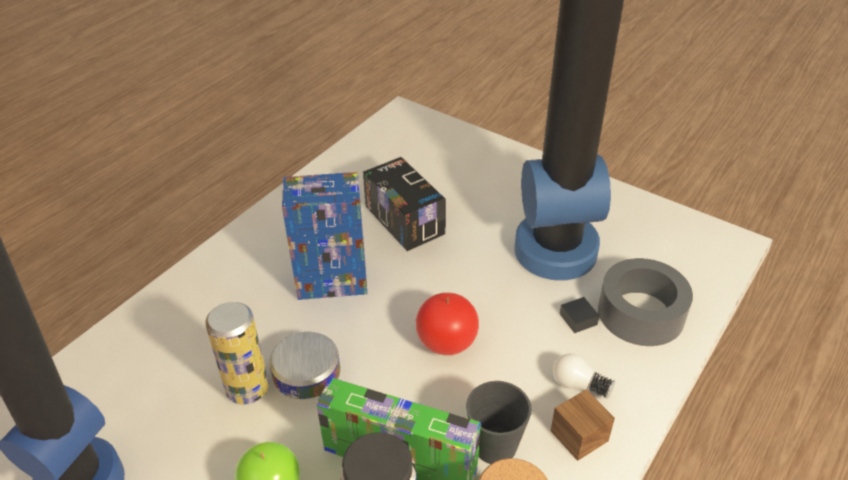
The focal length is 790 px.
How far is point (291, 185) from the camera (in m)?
1.002
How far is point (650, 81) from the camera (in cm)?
267.4
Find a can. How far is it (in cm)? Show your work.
Location: (237, 352)
Edge pixels: (216, 359), (259, 346)
Apparent span = √((259 − 216)² + (359 − 346)²) = 45 px
Actual span ≈ 5.0 cm
Depth = focal length × actual span / apparent span = 790 × 5.0 / 45 = 87.8 cm
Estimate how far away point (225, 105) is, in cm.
258.8
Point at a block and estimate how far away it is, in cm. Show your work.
Location: (582, 424)
Edge pixels: (563, 403), (601, 445)
Apparent span = √((601 − 563)² + (445 − 403)²) = 57 px
Actual span ≈ 6.5 cm
Depth = focal length × actual span / apparent span = 790 × 6.5 / 57 = 90.1 cm
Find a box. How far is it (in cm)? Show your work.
Location: (405, 203)
Edge pixels: (373, 167), (437, 237)
Apparent span = √((437 − 373)² + (237 − 167)²) = 95 px
Actual span ≈ 14.3 cm
Depth = focal length × actual span / apparent span = 790 × 14.3 / 95 = 118.9 cm
